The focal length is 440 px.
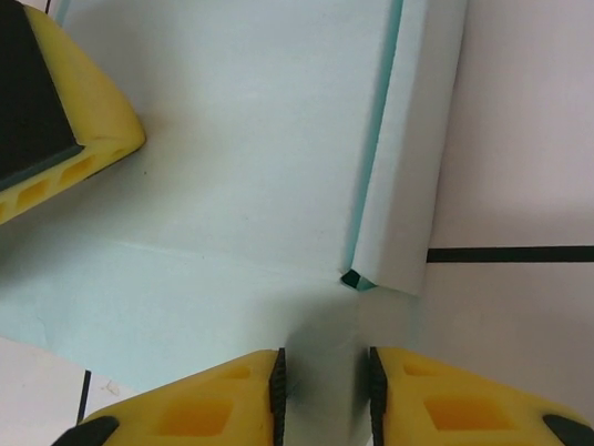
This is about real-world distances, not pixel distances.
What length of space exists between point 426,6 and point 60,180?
0.093 m

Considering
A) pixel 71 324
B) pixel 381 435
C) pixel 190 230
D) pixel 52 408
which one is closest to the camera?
pixel 381 435

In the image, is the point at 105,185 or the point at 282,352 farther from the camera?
the point at 105,185

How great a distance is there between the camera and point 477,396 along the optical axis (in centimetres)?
6.8

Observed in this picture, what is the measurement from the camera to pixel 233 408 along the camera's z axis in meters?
0.068

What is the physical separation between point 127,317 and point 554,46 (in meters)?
0.139

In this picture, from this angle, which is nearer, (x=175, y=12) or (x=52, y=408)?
(x=175, y=12)

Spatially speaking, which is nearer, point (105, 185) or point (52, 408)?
point (105, 185)

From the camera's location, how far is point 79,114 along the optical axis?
0.096m

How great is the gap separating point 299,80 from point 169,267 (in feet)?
0.192

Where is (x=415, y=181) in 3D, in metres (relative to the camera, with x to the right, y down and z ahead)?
(0.028, -0.010, 0.103)

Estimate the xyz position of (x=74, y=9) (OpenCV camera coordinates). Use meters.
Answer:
(-0.085, -0.081, 0.168)

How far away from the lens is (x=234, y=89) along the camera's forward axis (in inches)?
4.61

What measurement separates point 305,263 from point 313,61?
0.049 m

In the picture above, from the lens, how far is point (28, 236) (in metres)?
0.152

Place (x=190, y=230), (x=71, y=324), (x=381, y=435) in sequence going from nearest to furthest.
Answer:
(x=381, y=435) → (x=190, y=230) → (x=71, y=324)

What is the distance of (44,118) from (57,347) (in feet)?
0.263

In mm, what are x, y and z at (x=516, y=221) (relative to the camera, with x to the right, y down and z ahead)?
(57, 0, 110)

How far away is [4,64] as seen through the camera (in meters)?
0.090

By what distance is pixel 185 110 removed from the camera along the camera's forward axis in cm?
12.4

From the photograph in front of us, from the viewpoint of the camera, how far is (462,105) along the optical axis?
0.408 feet

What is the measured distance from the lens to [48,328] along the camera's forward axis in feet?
0.465

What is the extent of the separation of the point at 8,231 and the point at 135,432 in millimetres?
127
